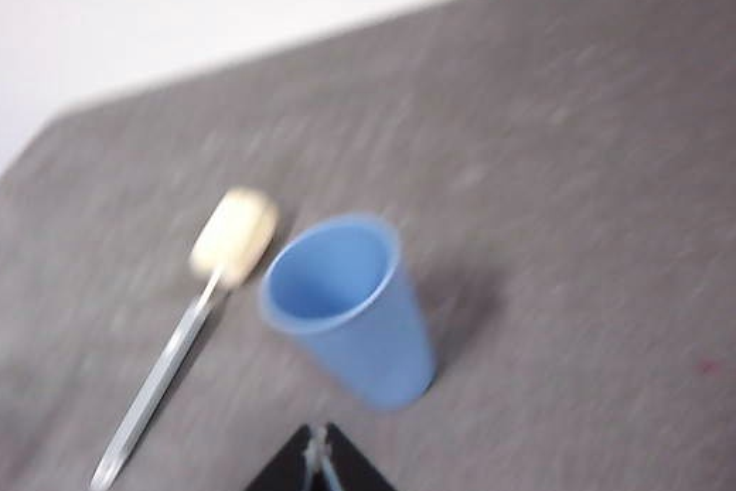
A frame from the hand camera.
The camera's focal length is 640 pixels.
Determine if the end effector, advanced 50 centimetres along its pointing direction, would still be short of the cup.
No.
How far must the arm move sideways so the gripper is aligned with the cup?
Right: 1.3 centimetres.
